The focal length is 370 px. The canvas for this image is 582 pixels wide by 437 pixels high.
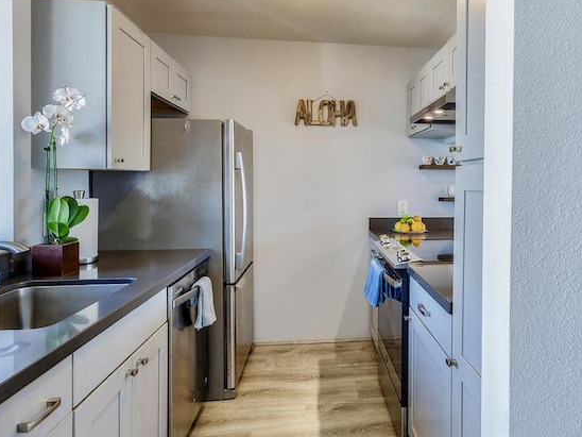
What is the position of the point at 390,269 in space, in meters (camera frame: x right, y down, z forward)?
(0.54, 0.28, 2.03)

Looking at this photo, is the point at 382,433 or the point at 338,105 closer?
the point at 382,433

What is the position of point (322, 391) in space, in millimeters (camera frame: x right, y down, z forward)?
(193, 1078, 2293)

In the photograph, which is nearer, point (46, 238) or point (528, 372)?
point (528, 372)

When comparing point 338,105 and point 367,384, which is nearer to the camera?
point 367,384

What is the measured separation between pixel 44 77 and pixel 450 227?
9.84ft

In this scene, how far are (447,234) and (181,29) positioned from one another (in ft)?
8.52

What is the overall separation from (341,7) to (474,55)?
1610 millimetres

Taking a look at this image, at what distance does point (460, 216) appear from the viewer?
124cm

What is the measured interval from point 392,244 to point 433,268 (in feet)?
2.13

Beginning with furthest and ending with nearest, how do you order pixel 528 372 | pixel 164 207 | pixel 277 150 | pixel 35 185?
1. pixel 277 150
2. pixel 164 207
3. pixel 35 185
4. pixel 528 372

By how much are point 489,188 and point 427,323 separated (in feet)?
3.12

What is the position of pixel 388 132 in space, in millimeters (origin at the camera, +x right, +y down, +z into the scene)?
(811, -719, 3124)

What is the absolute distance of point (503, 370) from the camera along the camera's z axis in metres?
0.65

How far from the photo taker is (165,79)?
7.62 ft

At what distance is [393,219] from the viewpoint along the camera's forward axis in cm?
312

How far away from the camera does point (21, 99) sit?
1.55 m

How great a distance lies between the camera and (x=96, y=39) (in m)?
1.68

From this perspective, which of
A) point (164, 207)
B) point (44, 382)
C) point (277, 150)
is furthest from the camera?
point (277, 150)

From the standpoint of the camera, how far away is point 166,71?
7.67 ft

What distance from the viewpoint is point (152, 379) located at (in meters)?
1.39

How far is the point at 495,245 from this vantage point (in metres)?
0.68

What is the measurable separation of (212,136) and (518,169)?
1.77 metres
